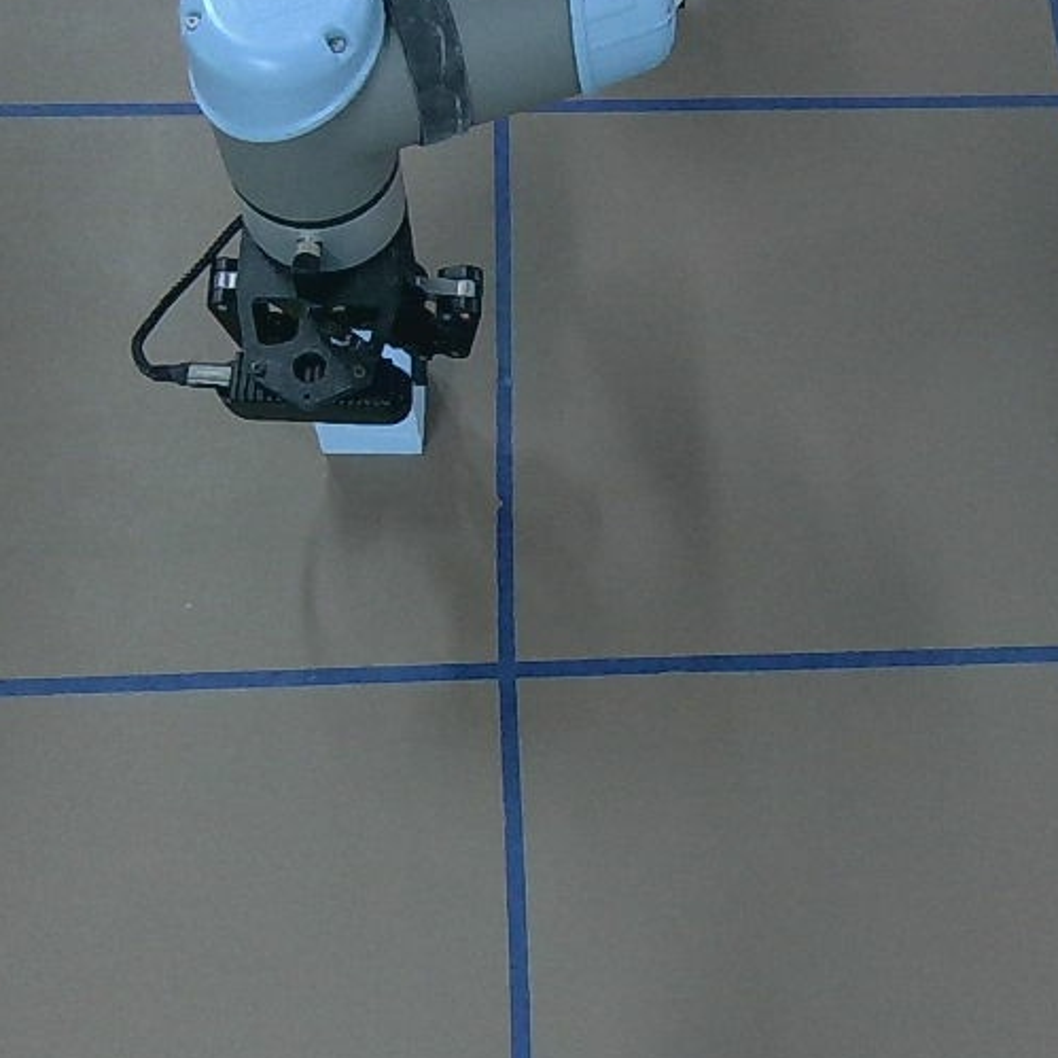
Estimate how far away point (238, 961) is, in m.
0.76
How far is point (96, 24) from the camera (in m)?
1.01
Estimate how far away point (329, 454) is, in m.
0.88
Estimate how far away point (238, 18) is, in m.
0.54
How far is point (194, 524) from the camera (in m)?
0.86
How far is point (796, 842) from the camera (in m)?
0.80
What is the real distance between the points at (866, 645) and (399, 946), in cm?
31.0
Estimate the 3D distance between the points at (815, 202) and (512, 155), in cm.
20.5
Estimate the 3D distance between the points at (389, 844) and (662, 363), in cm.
33.8
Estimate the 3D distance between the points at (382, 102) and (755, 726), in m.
0.42
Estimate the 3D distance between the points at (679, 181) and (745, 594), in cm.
29.4
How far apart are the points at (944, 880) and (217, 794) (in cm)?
40.0
